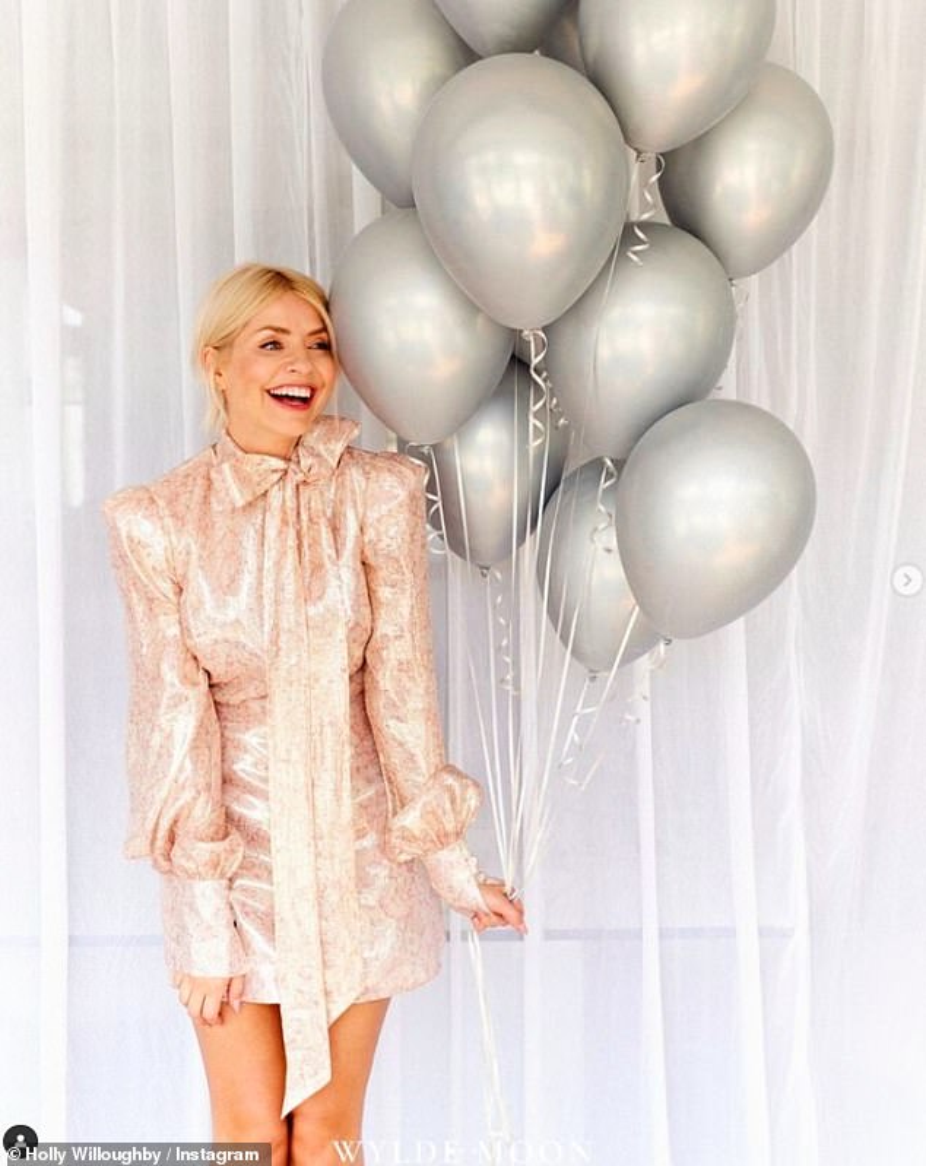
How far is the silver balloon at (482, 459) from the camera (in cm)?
173.8
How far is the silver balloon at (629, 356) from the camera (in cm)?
159.4
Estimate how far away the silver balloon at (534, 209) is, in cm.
144.6
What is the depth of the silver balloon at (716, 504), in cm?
153.3
